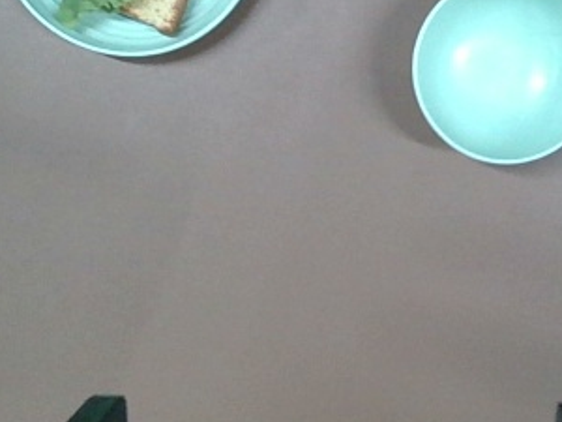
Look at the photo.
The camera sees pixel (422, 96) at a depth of 51 centimeters.
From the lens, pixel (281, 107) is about 57 centimeters away.
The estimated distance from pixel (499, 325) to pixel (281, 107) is 25 centimeters.
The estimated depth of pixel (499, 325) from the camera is 57 centimeters.
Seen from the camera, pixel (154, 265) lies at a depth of 60 centimeters.
